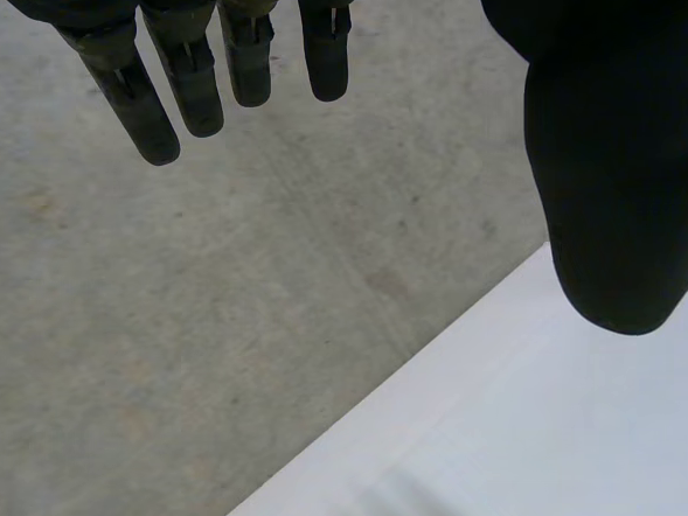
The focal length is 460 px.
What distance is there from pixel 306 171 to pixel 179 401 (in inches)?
12.57

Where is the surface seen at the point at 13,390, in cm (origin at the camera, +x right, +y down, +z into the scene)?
(-34.8, 14.0, 47.3)

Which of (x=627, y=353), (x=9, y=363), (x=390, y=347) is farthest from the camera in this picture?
(x=390, y=347)

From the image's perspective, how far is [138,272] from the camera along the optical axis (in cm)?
52.0

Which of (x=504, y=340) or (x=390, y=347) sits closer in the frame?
(x=504, y=340)

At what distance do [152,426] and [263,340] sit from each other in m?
0.156

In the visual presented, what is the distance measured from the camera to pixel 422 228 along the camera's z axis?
2.085 feet

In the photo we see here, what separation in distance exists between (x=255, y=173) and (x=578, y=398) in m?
0.425

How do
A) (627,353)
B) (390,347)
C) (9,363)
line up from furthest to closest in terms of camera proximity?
(390,347) → (9,363) → (627,353)

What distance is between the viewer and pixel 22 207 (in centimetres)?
49.1

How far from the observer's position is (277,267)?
0.570 meters

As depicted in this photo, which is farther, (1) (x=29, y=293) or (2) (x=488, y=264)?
(2) (x=488, y=264)

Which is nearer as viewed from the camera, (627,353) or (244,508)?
(627,353)

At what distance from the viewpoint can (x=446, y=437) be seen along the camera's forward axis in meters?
0.389

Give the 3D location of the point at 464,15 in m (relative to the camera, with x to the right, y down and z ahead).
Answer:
(0.180, -0.363, 0.689)

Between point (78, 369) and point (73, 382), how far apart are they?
1.5 centimetres

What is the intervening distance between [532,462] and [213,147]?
0.470 m

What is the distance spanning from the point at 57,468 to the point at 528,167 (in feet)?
2.376

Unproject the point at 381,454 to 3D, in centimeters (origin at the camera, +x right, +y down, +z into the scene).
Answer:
(3.5, 18.6, 43.1)

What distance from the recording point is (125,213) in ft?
1.713

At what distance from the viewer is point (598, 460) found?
27.1cm

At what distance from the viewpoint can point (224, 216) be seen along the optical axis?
55.6cm

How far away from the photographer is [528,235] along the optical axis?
68.8cm
